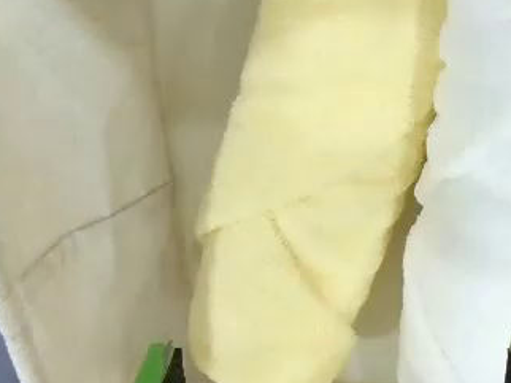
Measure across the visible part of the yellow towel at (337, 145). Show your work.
Physical span ~ 7.1 cm
Edge pixels: (229, 116), (419, 168)
Span in pixels = sqrt((419 - 229)**2 + (168 - 116)**2) = 197 px
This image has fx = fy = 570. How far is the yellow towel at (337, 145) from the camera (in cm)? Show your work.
Depth = focal length * physical span / span in pixels = 570 * 7.1 / 197 = 20.5 cm
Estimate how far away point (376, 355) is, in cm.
31.8
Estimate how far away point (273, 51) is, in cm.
18.7
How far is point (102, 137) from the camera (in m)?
0.223
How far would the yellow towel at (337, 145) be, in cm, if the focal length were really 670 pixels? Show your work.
Depth = focal length * physical span / span in pixels = 670 * 7.1 / 197 = 24.1 cm
